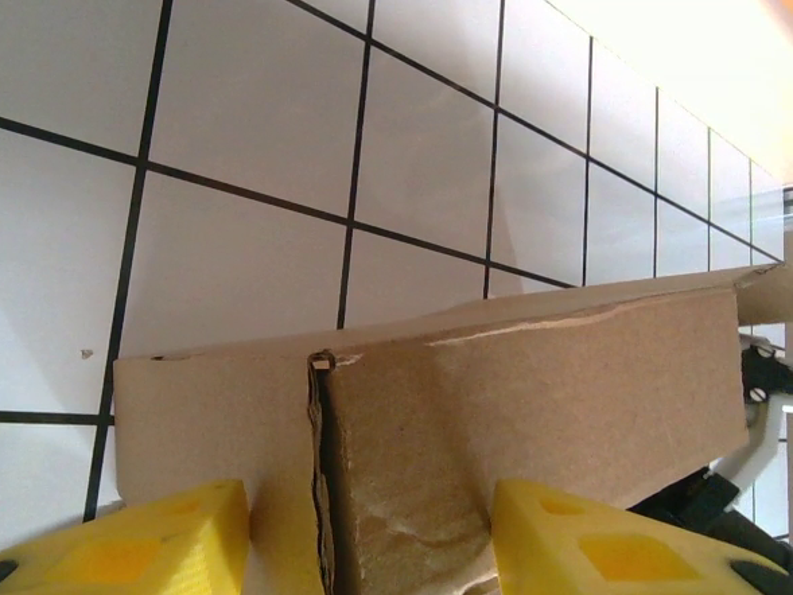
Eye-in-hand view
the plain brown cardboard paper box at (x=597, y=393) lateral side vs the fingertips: right
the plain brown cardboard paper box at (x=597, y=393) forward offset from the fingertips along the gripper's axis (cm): 2.6
